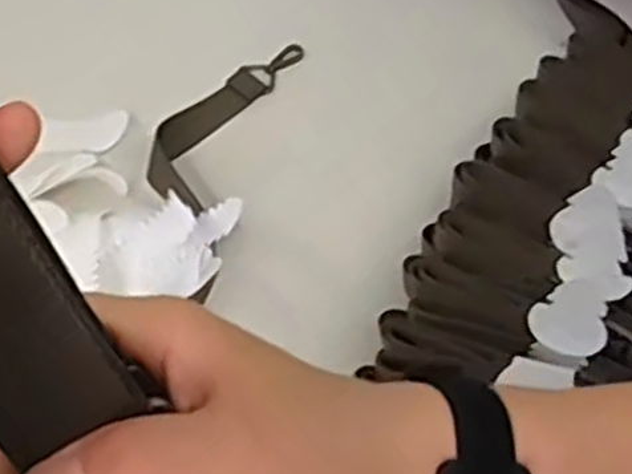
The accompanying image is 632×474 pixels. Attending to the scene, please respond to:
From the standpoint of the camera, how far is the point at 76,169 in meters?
0.833

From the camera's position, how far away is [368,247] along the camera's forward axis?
750mm

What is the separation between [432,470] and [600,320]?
0.354m

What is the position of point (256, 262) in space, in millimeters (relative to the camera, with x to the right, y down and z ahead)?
(-49, 21, 791)

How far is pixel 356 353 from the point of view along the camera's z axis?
753mm

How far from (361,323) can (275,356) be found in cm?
45.9

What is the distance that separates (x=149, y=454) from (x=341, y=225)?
1.719 feet

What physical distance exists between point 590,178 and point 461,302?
0.144 m

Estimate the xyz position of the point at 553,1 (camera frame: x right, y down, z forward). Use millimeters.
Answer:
(225, -222, 910)

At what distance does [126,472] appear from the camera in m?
0.248

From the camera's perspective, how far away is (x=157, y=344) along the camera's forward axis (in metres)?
0.273

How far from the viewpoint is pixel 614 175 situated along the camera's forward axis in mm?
694

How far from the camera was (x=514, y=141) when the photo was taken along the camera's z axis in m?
0.727

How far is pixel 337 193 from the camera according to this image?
0.785m

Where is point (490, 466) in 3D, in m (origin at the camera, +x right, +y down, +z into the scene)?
(0.059, 0.077, 0.316)

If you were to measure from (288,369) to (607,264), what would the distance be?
0.405 metres

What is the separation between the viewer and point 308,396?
28.2cm

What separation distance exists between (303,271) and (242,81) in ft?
0.739
